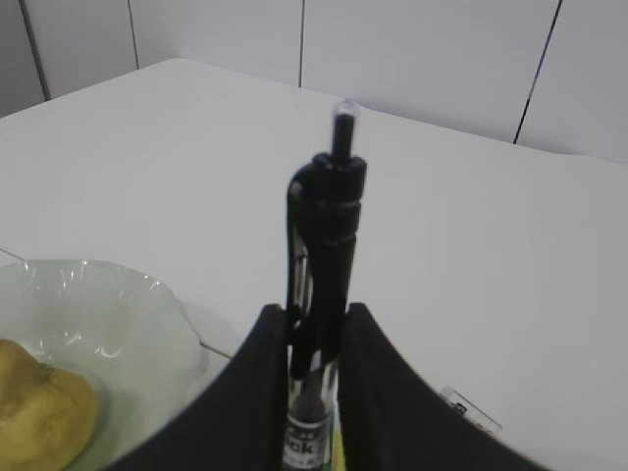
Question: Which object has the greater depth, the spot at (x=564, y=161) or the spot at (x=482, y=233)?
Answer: spot at (x=564, y=161)

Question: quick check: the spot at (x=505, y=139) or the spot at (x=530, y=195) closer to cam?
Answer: spot at (x=530, y=195)

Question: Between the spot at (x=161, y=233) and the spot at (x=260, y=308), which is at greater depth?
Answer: spot at (x=161, y=233)

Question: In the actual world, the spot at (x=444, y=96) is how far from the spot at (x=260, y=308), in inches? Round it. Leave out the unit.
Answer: 21

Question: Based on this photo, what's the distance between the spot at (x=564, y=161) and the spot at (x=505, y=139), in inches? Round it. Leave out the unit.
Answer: 4

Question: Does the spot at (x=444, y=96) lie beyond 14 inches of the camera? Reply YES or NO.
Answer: YES.

